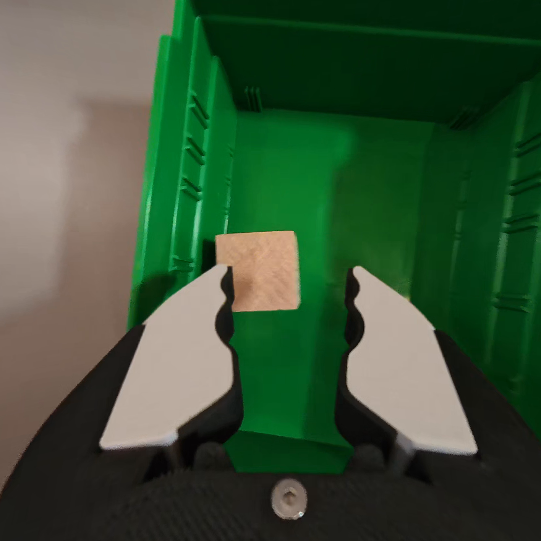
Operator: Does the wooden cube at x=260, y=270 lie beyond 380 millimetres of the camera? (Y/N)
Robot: N.
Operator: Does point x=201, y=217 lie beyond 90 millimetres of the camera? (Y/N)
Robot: Y.
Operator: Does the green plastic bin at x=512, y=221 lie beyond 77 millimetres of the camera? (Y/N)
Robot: Y.
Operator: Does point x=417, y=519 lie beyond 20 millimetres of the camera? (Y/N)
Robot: Y.
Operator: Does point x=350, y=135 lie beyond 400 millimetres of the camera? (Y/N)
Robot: N.
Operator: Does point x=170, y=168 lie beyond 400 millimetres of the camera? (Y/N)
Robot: N.
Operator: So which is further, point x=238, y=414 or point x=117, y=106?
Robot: Point x=117, y=106.
